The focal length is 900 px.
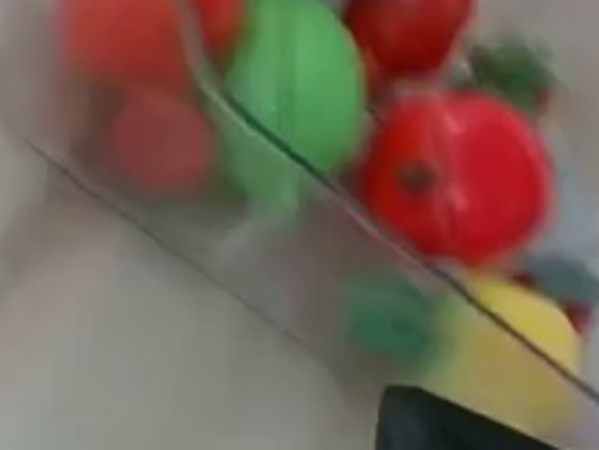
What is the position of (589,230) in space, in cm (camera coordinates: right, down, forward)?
(11.5, 0.3, 40.7)

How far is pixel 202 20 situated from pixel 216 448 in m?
0.127

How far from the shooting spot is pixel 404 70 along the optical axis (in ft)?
1.088

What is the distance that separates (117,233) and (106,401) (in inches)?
2.05

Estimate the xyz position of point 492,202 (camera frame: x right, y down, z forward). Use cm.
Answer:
(5.7, -0.6, 29.8)

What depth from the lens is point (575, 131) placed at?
42.0 centimetres

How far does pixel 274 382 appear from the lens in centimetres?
29.1

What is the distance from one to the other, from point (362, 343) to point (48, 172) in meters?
0.123

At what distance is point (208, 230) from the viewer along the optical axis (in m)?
0.292

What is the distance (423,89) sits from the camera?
34.2 cm

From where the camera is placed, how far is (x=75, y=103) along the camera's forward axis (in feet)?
0.905

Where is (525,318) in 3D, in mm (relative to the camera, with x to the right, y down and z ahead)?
(70, 31, 311)

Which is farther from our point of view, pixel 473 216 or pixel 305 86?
pixel 473 216

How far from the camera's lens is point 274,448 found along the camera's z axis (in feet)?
0.933

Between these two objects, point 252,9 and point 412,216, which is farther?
point 412,216

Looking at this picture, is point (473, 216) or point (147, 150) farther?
point (473, 216)

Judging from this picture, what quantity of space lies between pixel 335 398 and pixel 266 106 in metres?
0.103

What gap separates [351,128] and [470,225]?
0.050 metres

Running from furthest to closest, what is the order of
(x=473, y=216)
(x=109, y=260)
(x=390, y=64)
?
1. (x=390, y=64)
2. (x=473, y=216)
3. (x=109, y=260)

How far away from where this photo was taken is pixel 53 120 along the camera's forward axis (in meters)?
0.269

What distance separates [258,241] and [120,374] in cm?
6.9

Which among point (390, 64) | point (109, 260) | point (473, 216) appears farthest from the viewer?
point (390, 64)

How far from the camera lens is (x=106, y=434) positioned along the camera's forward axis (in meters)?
0.251
